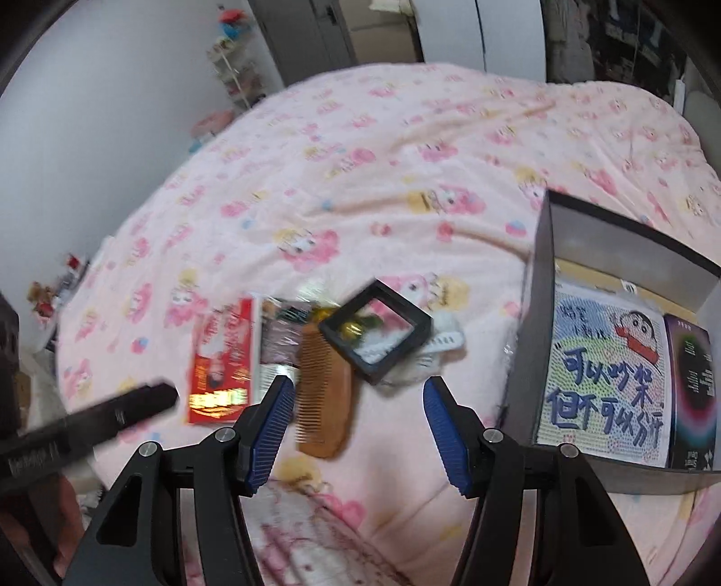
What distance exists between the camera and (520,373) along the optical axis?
17.8cm

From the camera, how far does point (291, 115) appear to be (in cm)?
72.3

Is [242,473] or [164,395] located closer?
[242,473]

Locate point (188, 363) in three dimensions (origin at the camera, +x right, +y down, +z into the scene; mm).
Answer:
(-211, 69, 297)

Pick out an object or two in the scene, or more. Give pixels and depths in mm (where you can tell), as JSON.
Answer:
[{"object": "dark booklet", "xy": [692, 397]}, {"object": "cartoon card", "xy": [604, 374]}, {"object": "dark grey box", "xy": [545, 316], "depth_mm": 150}, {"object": "comb", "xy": [322, 397], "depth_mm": 221}, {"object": "red booklet", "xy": [223, 361], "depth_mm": 266}]

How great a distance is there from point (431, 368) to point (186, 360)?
11.40 inches

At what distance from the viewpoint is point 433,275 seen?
293 millimetres

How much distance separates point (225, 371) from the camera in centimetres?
25.9

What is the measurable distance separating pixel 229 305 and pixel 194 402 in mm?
120

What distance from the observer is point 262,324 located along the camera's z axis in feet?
0.923

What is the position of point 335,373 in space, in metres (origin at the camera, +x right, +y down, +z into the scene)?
(-0.018, 0.054, 0.226)

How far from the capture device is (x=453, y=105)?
1.696ft

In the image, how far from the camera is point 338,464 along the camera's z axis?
0.205 m

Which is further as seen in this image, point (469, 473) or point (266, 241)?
point (266, 241)

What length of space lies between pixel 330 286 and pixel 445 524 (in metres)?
0.272

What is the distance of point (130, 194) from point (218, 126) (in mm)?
824

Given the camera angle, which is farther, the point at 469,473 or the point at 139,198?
the point at 139,198

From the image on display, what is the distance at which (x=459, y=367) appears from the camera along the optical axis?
227mm
